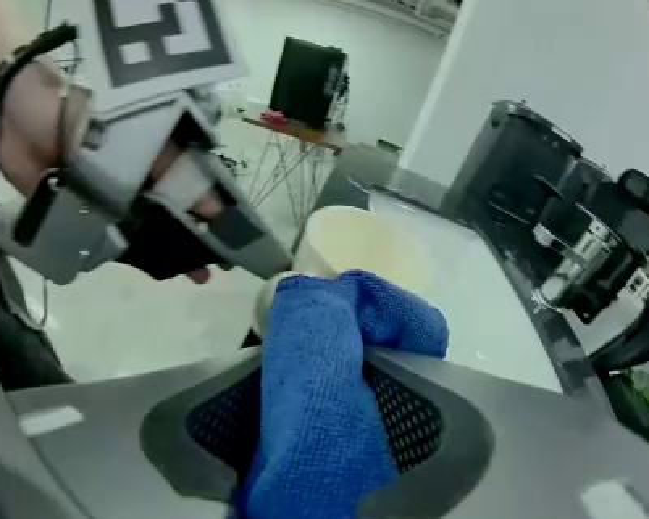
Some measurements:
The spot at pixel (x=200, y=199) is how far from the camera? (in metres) 0.107 metres.
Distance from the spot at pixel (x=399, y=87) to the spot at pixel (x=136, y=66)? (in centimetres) 449.5 centimetres.
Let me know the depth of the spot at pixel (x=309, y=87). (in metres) 1.185 metres.
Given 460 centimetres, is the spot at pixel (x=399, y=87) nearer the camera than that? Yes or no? Yes.
